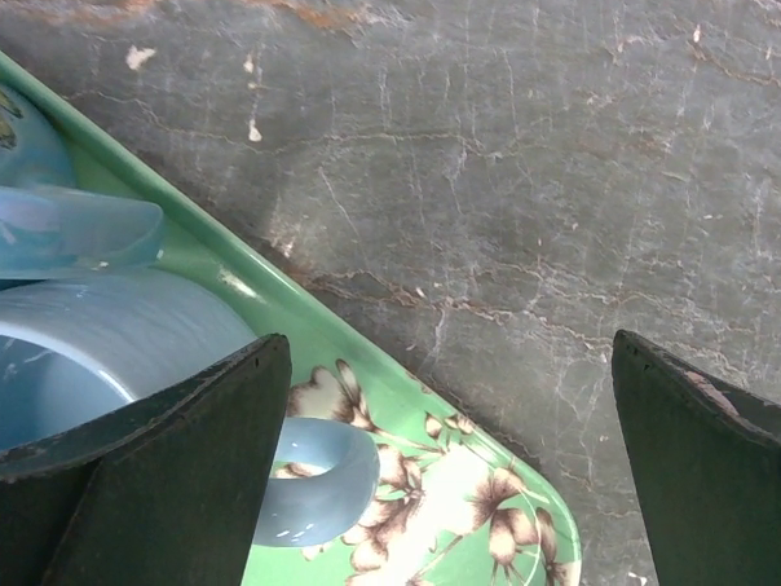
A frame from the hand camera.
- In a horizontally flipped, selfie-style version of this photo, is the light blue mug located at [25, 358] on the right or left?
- Right
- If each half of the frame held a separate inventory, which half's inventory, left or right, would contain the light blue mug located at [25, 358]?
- Left
